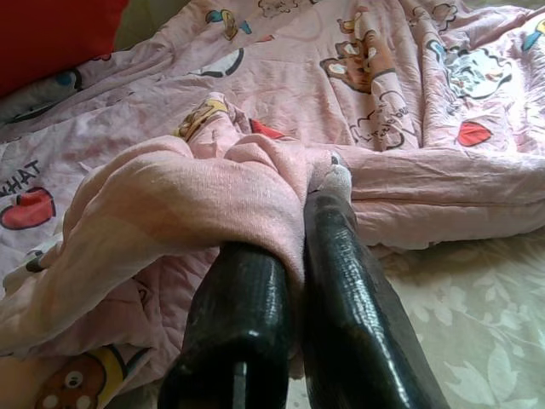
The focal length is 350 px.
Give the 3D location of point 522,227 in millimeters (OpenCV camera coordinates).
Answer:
(313, 32, 419)

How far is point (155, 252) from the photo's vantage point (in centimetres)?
7.3

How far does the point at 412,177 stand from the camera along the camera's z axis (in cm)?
39.3

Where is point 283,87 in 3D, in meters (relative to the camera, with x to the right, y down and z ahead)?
(0.027, -0.214, 0.647)

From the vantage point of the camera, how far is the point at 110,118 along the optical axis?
1.728 ft

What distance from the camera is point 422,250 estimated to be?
0.425 m

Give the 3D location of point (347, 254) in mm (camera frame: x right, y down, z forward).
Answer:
(14, 9, 60)

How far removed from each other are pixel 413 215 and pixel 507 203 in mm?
115

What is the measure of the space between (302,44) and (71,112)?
1.586 ft

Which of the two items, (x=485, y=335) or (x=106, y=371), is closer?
(x=106, y=371)

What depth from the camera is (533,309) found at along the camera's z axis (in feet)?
1.224

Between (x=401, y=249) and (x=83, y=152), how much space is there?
45.7cm

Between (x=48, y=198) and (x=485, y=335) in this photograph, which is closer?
(x=485, y=335)

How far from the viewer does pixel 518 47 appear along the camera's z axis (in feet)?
2.309

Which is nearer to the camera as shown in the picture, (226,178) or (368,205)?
(226,178)

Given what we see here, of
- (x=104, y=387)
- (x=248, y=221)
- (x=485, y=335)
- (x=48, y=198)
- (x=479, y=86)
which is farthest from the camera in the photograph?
(x=479, y=86)

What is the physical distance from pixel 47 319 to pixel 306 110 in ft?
1.669

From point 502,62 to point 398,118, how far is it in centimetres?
35.4

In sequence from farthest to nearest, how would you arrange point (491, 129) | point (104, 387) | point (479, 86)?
point (479, 86) > point (491, 129) > point (104, 387)

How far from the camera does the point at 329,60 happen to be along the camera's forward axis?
2.371 ft

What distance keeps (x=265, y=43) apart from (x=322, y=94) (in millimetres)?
200

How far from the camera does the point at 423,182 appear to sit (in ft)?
1.280

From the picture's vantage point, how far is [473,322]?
365 millimetres
